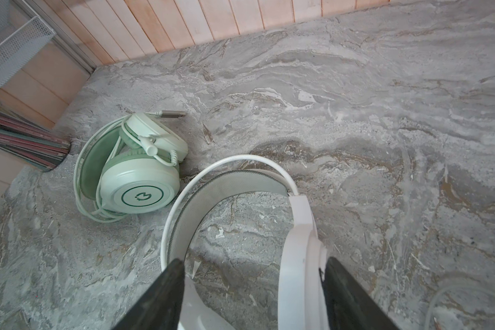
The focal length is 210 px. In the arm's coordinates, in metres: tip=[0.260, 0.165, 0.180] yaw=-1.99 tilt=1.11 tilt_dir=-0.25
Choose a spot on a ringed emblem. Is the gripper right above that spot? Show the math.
Ringed emblem: pixel (142, 197)
Going straight down, the gripper lands at: (281, 282)
Gap right in the image ≈ -0.197 m
Gap up in the image ≈ 0.105 m
Image right, in the arm's axes = (cos(yaw), sin(yaw)) = (cos(-1.99), sin(-1.99)) = (-0.407, -0.913)
Image up, in the arm's axes = (-sin(yaw), cos(yaw)) = (0.913, -0.407)
Move = gap right × image right + gap up × image up = -0.197 × (-0.407, -0.913) + 0.105 × (0.913, -0.407) = (0.176, 0.137) m
Goal = tip + move = (0.260, 0.165) + (0.176, 0.137) = (0.436, 0.302) m
Length of the move = √(0.176² + 0.137²) = 0.223 m
Lined up (within 0.02 m)? 0.223 ≥ 0.02, so no
